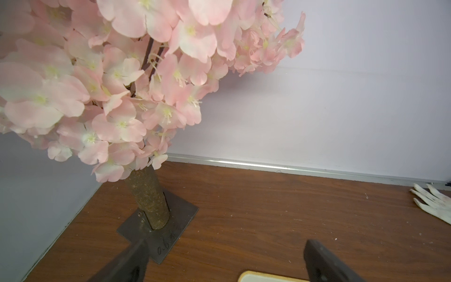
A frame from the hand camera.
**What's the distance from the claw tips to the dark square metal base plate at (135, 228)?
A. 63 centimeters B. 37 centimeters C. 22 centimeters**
B

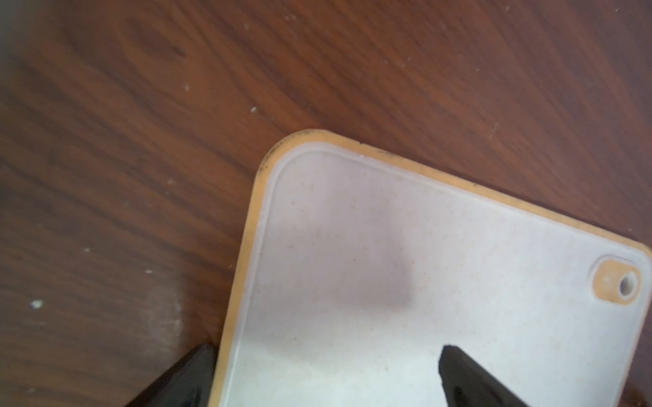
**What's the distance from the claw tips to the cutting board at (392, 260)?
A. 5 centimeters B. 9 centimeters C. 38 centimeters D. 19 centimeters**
A

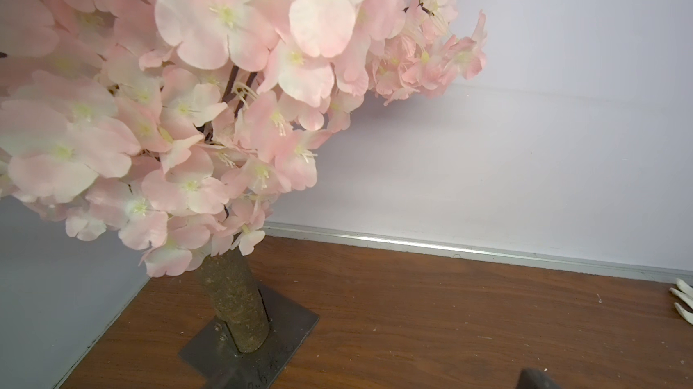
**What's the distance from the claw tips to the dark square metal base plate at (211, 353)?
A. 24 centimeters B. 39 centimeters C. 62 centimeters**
B

